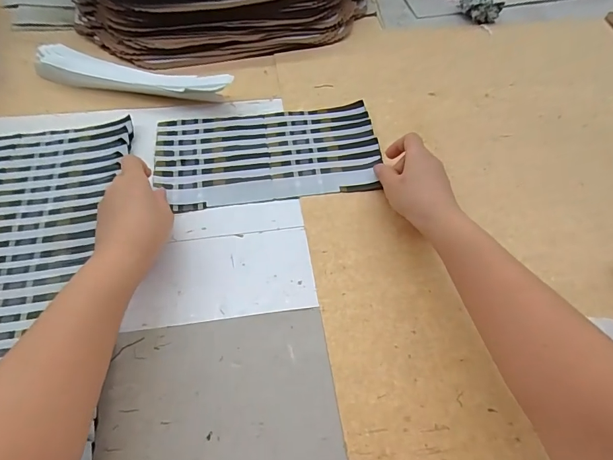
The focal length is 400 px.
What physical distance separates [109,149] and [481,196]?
0.431 m

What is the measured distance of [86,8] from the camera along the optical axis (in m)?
0.555

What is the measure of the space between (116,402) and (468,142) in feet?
1.549

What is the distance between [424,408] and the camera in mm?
338

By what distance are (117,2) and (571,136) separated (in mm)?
613

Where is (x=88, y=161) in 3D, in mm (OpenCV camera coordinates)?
(-250, -78, 452)

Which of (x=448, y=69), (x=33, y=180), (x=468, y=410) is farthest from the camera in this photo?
(x=448, y=69)

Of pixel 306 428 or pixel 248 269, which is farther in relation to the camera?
pixel 248 269

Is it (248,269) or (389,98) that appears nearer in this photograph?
(248,269)

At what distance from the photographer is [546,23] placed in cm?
61.8

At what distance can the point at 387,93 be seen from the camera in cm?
53.8

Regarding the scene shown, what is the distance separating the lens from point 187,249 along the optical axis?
16.06 inches

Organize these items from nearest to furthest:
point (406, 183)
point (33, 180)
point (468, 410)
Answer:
point (468, 410) < point (406, 183) < point (33, 180)

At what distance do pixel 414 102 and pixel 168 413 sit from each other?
45.9 centimetres

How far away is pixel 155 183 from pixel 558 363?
0.399m

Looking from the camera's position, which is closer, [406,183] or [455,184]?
[406,183]

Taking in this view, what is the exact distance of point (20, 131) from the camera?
47.2 centimetres

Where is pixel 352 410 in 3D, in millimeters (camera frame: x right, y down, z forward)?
(38, 151, 333)

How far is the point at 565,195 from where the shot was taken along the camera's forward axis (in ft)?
1.495

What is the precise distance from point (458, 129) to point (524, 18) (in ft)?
0.878

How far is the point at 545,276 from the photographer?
0.408 metres

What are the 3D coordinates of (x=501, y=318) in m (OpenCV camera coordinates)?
(0.144, 0.065, 0.296)

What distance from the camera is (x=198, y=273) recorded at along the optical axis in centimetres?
39.6
